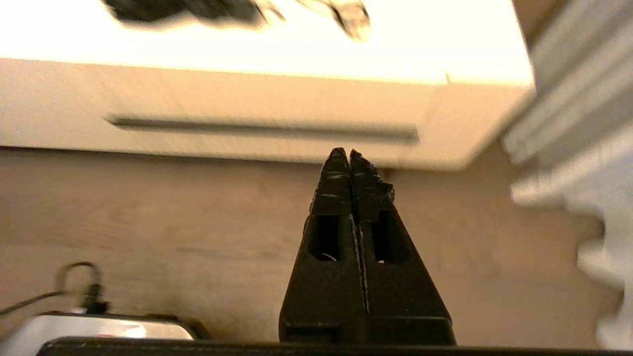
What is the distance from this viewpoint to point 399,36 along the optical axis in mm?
486

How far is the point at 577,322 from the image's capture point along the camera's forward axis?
2.270 ft

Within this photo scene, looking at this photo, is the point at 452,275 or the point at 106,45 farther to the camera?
the point at 452,275

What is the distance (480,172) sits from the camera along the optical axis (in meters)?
0.844

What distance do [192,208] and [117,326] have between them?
1.197 ft

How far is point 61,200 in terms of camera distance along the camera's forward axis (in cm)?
83.9

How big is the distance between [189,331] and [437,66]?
0.554 m

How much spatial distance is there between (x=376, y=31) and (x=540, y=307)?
68.9 centimetres

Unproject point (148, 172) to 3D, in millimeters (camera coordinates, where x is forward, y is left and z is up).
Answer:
(869, 465, 17)

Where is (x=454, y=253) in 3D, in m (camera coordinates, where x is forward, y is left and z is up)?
(0.760, -0.324, -0.178)

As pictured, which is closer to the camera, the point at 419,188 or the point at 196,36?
the point at 196,36

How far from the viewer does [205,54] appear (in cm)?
48.1

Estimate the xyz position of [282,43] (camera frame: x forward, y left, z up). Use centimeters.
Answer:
(48.0, 5.5, 20.5)

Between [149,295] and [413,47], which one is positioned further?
[149,295]

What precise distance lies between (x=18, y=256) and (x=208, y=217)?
47.0cm

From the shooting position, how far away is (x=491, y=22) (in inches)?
19.63

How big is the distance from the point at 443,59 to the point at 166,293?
2.454 feet

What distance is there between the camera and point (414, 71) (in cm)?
47.9

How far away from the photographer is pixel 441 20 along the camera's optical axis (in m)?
0.499

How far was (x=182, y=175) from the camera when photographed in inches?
34.08

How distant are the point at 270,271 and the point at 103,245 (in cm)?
42.5
